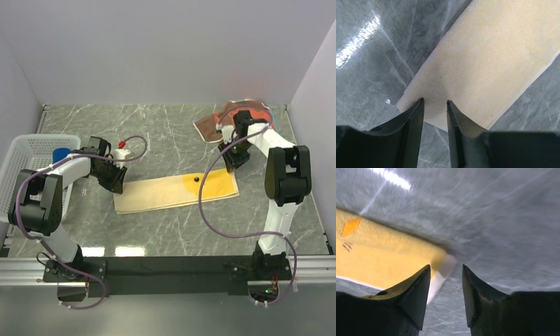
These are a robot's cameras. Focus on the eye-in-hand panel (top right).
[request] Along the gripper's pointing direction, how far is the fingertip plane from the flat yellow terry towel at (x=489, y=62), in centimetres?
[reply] Approx. 3.5 centimetres.
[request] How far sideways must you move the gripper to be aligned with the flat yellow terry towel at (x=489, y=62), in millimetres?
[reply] Right by 57 millimetres.
